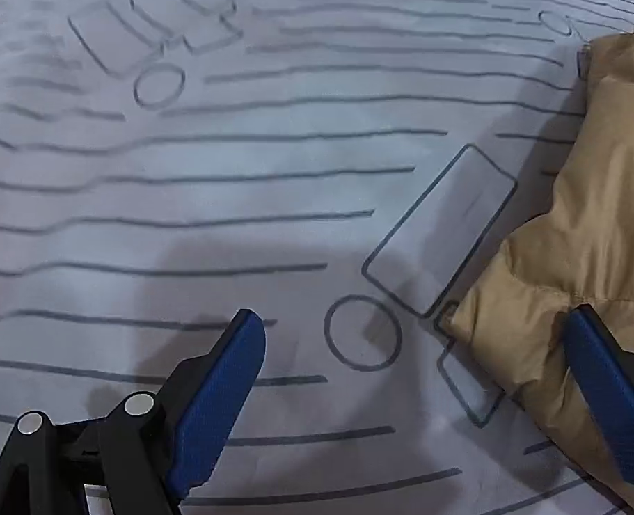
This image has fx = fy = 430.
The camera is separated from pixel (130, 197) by 0.16 metres.
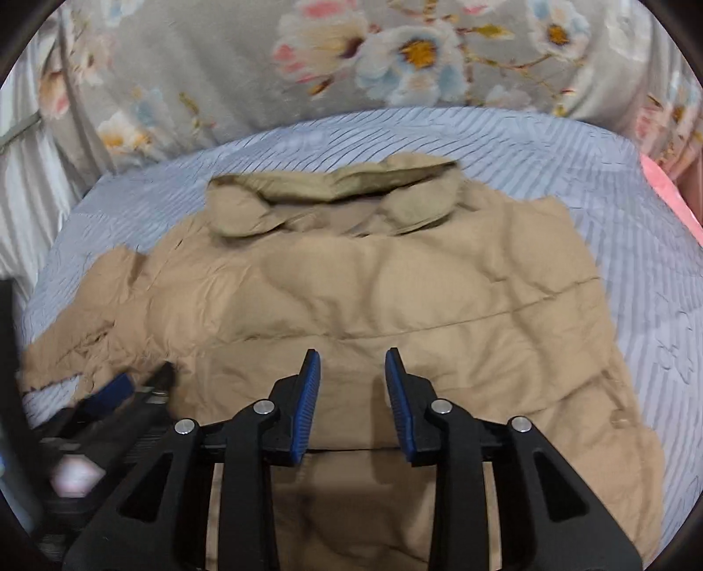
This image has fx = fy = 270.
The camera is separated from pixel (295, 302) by 0.18 metres.
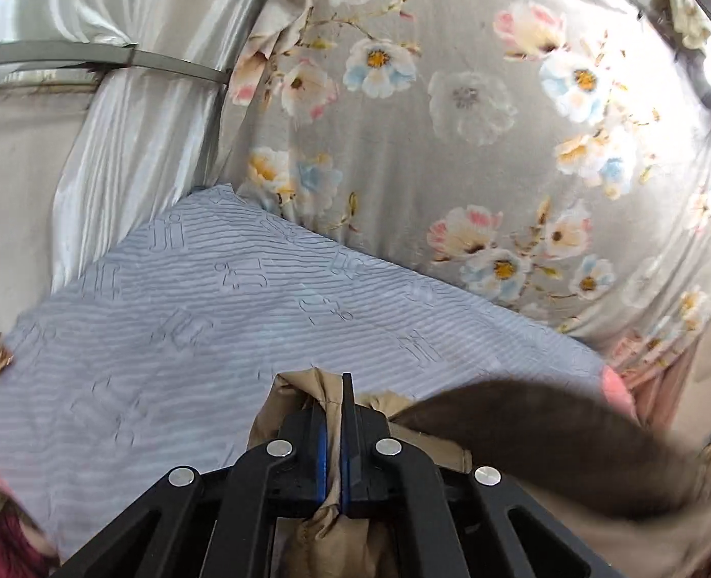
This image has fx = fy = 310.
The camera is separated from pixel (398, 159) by 0.74 metres.
